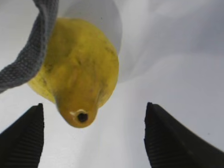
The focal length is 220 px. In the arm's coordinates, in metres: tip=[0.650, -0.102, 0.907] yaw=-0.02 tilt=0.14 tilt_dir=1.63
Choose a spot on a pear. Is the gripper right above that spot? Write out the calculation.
Pear: at (78, 72)
Where the gripper would land: (93, 119)
Gap right in the picture ≈ -0.009 m
Gap up in the picture ≈ 0.023 m
Picture right, in the arm's axes = (cos(yaw), sin(yaw)) = (cos(-0.02), sin(-0.02)) = (1.000, -0.020)
Picture up, in the arm's axes = (-sin(yaw), cos(yaw)) = (0.020, 1.000)
Move = gap right * picture right + gap up * picture up = -0.009 * (1.000, -0.020) + 0.023 * (0.020, 1.000) = (-0.009, 0.023) m
Target = tip + move = (0.650, -0.102) + (-0.009, 0.023) = (0.641, -0.079) m
Distance to move = sqrt((-0.009)^2 + 0.023^2) = 0.025 m
Lined up (within 0.02 m)? 0.025 >= 0.02, so no
